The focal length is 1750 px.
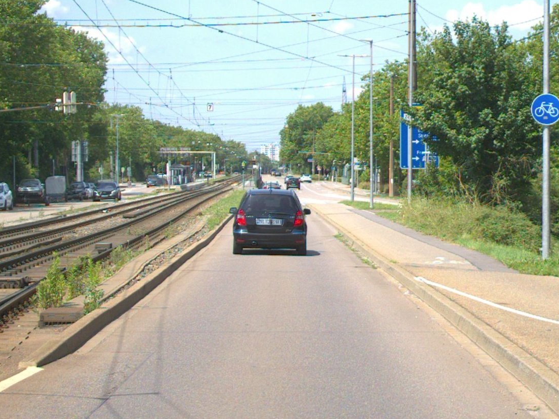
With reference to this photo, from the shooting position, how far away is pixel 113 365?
49.8ft

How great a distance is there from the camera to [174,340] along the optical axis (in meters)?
17.8

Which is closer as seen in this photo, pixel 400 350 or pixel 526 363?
pixel 526 363

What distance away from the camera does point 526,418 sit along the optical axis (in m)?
11.6

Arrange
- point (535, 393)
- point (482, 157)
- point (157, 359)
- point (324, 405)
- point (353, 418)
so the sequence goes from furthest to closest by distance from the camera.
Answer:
1. point (482, 157)
2. point (157, 359)
3. point (535, 393)
4. point (324, 405)
5. point (353, 418)

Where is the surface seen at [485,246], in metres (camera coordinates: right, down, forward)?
(4.63, 0.83, 39.18)

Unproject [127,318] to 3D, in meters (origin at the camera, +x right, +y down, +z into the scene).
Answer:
(-1.78, 1.27, 20.53)

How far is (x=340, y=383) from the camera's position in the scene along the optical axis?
1361 cm

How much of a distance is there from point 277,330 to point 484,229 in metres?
24.7

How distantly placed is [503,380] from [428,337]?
423 centimetres

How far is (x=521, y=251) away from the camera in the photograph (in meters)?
35.7

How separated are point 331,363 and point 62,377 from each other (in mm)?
2807

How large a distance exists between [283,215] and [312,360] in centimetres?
2479

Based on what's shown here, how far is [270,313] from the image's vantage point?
21418 mm

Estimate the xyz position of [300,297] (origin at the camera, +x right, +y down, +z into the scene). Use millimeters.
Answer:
(301, 1230, 24738)

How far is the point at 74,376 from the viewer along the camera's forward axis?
13.9 meters

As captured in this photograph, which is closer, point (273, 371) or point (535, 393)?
point (535, 393)

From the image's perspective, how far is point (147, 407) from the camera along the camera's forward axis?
1220 centimetres

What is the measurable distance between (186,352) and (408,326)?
13.0ft

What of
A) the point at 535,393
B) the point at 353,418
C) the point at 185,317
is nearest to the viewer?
the point at 353,418

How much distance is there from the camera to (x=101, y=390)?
1307 cm

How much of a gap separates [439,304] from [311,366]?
790cm

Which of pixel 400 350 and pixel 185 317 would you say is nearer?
pixel 400 350
